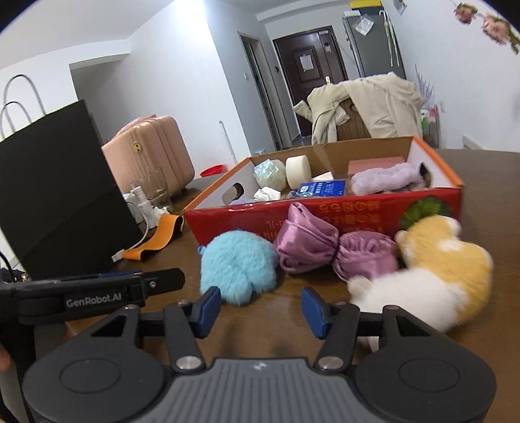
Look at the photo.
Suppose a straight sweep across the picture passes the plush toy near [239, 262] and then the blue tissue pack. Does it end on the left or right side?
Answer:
right
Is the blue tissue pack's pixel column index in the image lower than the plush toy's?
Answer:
no
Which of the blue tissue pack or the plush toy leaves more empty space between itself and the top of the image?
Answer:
the plush toy
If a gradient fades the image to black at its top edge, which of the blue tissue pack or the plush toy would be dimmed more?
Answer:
the blue tissue pack
